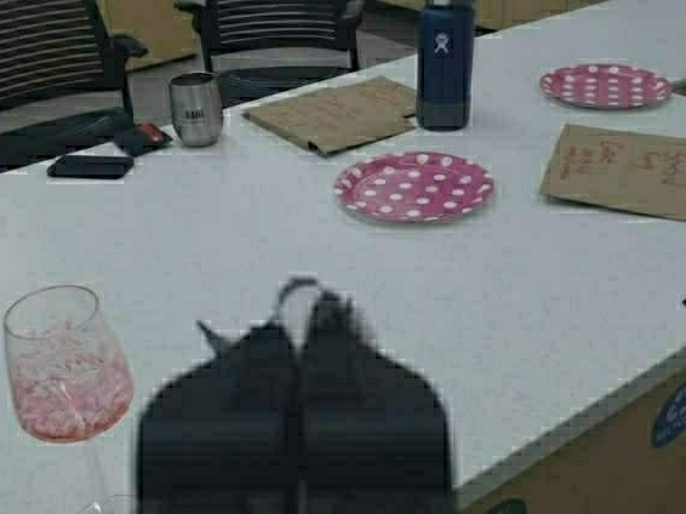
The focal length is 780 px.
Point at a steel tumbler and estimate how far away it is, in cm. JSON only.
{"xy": [196, 109], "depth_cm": 119.7}
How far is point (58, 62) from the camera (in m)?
2.197
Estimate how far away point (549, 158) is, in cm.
113.0
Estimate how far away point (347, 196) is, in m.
1.042
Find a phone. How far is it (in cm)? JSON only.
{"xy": [89, 167], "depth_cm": 118.9}
